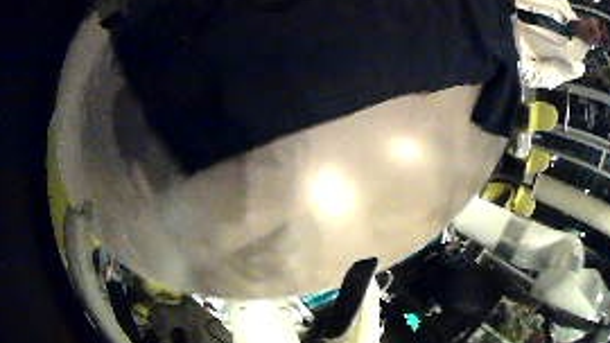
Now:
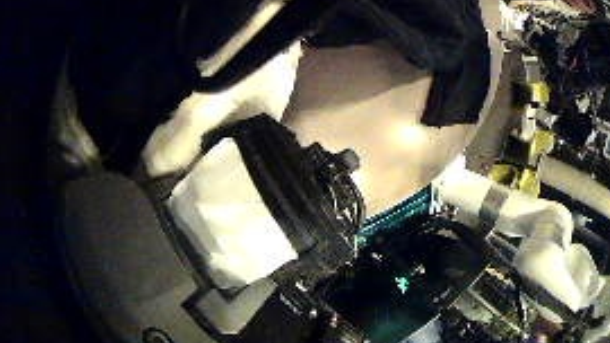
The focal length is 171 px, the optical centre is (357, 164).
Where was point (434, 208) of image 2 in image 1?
[446, 238]
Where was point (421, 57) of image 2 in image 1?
[467, 80]
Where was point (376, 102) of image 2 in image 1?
[419, 132]
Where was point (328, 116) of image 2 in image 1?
[363, 149]
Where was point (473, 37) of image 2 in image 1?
[504, 60]
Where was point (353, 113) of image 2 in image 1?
[393, 146]
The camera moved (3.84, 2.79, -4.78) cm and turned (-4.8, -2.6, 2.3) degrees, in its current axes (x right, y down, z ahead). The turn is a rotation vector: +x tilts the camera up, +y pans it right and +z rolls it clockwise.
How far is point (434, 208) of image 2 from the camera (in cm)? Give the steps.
Same point in image 1: (446, 238)
Lens distortion: too large to triangulate
Depth by eye ≈ 42.3 cm
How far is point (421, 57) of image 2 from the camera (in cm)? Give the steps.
Same point in image 1: (467, 80)
Lens distortion: too large to triangulate
Depth by eye ≈ 18.1 cm
